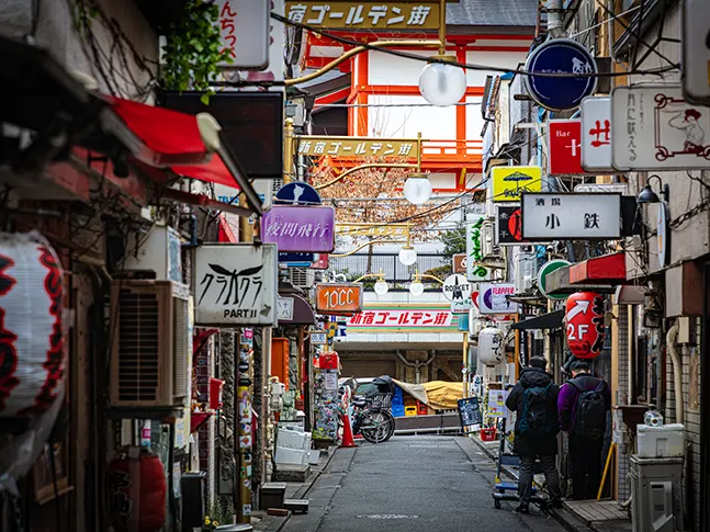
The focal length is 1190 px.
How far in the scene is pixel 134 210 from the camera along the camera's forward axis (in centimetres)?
944

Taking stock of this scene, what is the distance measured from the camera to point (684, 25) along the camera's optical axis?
8.42 metres

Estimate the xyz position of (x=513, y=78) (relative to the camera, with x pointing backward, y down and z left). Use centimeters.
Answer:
(-3616, -571, -481)

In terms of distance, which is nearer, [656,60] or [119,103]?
[119,103]

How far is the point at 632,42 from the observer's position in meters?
16.6

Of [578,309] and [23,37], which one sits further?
[578,309]

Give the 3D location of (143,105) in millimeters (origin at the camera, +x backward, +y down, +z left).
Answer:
(-7466, -1002, 1325)

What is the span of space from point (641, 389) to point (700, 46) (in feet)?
37.8

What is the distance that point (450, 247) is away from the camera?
57728mm

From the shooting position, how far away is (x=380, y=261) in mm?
59364

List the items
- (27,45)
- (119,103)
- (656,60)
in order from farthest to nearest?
(656,60)
(119,103)
(27,45)

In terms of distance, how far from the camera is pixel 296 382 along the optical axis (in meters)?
32.8

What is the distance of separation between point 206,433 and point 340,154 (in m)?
9.32

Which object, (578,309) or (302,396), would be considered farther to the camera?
(302,396)

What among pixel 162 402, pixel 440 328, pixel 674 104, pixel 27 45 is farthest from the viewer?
pixel 440 328

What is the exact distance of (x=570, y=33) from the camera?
82.2 ft

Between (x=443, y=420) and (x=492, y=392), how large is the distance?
16.2 m

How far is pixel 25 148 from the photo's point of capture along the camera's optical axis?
522 centimetres

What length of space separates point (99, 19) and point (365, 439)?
1345 inches

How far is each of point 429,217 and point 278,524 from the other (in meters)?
35.8

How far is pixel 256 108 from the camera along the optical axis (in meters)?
11.2

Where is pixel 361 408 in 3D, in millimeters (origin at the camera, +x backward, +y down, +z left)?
(-43032, 5156, -238)

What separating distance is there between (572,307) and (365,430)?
2354cm
